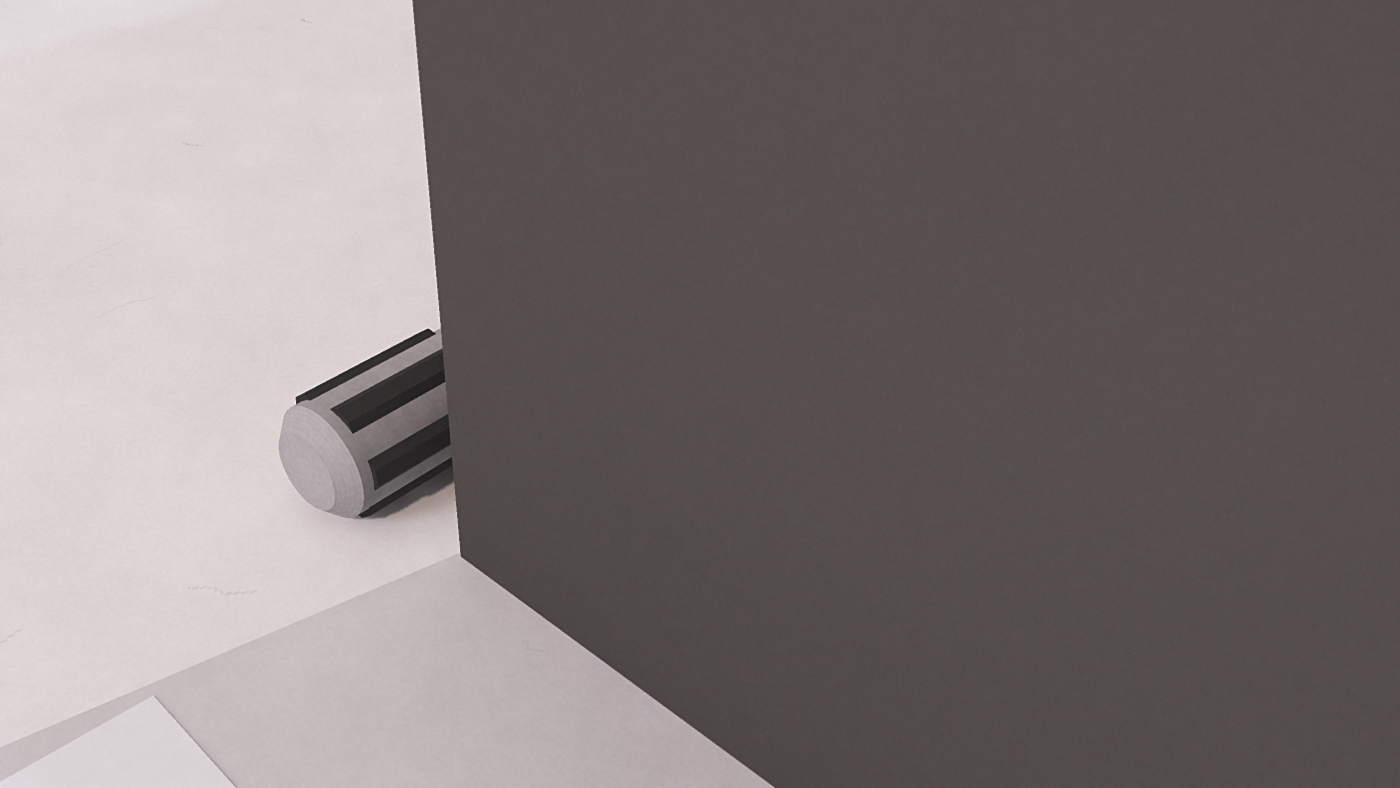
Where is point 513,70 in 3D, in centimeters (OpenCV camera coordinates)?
(-2.0, -3.5, 14.8)

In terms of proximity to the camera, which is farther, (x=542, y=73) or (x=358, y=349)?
(x=358, y=349)

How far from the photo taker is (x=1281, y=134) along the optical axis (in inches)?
3.71

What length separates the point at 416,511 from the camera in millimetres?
217

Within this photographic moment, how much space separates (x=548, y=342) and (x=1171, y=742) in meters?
0.083

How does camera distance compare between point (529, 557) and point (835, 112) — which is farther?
point (529, 557)

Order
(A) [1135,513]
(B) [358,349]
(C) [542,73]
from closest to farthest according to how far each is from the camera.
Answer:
(A) [1135,513]
(C) [542,73]
(B) [358,349]

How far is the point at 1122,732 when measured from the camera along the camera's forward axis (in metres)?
0.128

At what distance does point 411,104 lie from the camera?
13.51 inches

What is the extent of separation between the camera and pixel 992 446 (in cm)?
12.4

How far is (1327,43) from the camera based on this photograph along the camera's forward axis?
90mm

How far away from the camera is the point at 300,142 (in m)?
0.323

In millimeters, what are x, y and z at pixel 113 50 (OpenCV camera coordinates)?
(-157, -92, 364)

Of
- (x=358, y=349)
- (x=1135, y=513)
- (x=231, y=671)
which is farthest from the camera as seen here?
(x=358, y=349)

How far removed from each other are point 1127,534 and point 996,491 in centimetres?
1.3

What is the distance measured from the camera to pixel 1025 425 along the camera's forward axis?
0.120m

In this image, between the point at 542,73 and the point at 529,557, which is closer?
the point at 542,73

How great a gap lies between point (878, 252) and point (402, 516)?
11.7 centimetres

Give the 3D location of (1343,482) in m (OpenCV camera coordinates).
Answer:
(0.048, 0.007, 0.102)

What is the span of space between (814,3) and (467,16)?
4.9 centimetres

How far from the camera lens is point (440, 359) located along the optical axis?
0.216 metres

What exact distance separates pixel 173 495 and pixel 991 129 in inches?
6.20
